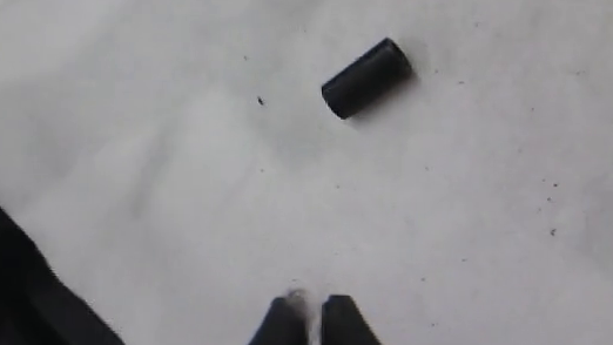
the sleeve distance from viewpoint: 0.211 metres
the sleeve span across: 0.017 metres
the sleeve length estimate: 0.034 metres
